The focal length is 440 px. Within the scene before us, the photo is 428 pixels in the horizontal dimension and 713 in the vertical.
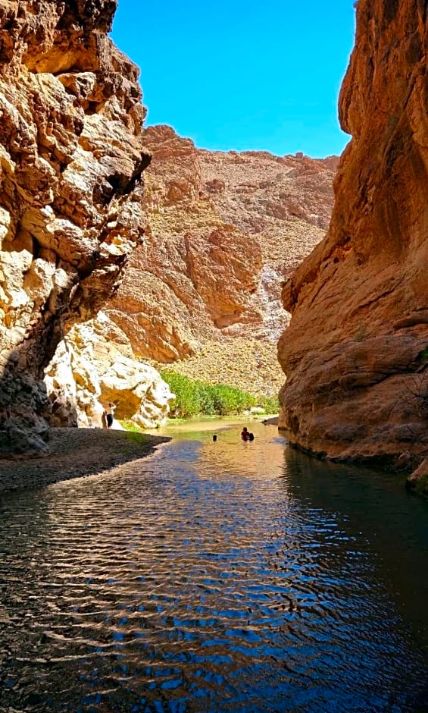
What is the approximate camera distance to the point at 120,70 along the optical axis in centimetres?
2591

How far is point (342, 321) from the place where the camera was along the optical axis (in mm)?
20281

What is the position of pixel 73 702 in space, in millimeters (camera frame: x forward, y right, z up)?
(3717, -1183, -2914)

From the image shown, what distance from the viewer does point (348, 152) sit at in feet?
76.8

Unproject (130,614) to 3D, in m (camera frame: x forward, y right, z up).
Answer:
(5.22, -0.99, -3.05)

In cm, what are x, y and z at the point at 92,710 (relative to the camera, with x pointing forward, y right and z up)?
(360, -99, -289)

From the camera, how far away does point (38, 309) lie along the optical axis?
18.9m

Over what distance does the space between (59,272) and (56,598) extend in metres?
17.1

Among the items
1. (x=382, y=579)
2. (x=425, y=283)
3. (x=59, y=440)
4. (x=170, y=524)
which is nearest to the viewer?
(x=382, y=579)

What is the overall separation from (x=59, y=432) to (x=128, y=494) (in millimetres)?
11685

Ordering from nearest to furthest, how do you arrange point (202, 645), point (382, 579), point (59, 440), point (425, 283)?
point (202, 645)
point (382, 579)
point (425, 283)
point (59, 440)

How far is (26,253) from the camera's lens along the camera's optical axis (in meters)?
18.9

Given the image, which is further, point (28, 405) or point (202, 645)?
point (28, 405)

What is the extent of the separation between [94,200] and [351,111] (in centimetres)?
1384

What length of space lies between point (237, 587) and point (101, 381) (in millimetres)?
32280

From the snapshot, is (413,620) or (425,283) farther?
(425,283)

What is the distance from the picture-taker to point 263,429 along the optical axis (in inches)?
1368

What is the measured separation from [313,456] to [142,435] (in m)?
14.8

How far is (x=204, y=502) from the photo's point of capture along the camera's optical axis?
34.7 ft

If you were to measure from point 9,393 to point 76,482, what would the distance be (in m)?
4.83

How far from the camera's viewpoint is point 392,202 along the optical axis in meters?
18.9

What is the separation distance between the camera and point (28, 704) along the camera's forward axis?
3680 mm

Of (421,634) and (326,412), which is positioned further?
(326,412)
